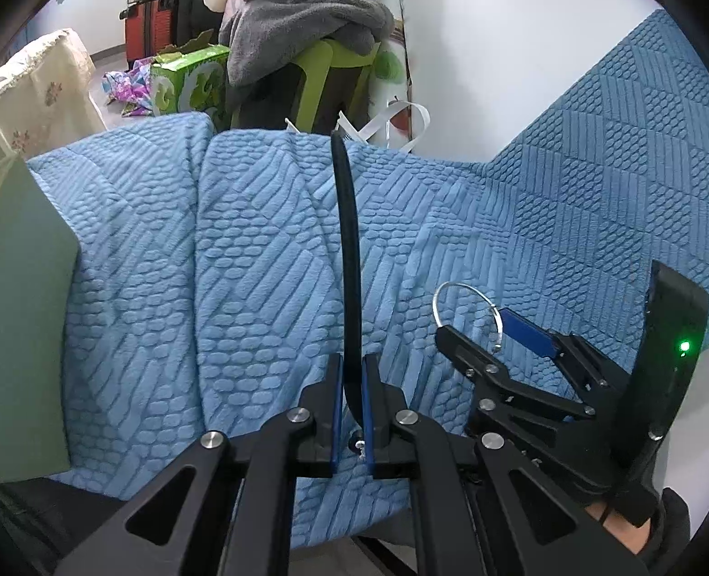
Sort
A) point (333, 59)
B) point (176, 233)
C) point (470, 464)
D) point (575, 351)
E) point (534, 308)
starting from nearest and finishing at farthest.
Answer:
1. point (470, 464)
2. point (575, 351)
3. point (176, 233)
4. point (534, 308)
5. point (333, 59)

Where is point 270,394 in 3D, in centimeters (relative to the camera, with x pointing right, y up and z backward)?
(-5.1, -6.6, -15.7)

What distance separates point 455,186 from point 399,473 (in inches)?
13.36

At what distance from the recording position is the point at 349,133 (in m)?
0.493

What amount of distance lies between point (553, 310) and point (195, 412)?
37.1 centimetres

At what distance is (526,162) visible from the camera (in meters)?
0.288

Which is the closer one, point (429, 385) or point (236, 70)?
point (429, 385)

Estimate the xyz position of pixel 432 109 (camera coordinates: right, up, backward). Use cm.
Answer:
(17.8, 40.6, -52.5)

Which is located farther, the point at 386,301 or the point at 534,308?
the point at 534,308

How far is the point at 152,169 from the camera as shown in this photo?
187 millimetres

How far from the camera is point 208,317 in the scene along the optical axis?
0.535 ft

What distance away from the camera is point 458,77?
42.9 centimetres

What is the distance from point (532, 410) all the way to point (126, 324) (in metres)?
0.244

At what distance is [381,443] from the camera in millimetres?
71

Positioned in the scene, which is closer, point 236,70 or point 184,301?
point 184,301

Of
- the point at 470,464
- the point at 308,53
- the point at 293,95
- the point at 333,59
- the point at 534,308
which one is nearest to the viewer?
the point at 470,464

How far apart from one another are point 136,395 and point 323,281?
6.00 inches

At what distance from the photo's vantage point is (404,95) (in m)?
0.553

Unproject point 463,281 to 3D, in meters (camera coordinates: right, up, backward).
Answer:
(0.108, 0.006, -0.261)

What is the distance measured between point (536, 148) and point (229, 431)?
42.9 cm

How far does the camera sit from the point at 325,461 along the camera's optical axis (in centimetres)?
6.5

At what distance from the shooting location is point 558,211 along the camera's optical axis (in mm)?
267

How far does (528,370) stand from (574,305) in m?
0.099
